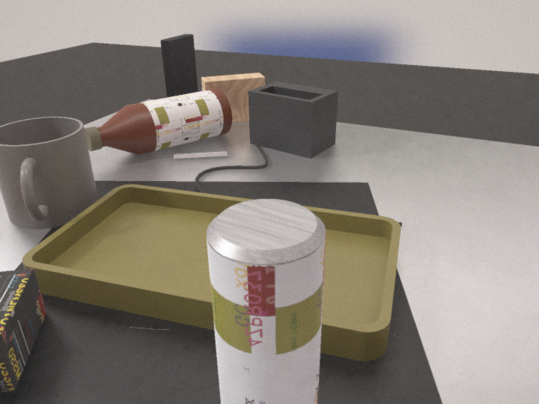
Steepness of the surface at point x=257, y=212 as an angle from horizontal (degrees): 0
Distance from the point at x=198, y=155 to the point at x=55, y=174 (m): 0.21
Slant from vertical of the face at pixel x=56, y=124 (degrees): 0
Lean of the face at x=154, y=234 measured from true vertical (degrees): 90
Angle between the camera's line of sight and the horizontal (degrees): 27
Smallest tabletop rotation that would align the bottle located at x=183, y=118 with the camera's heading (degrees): 54
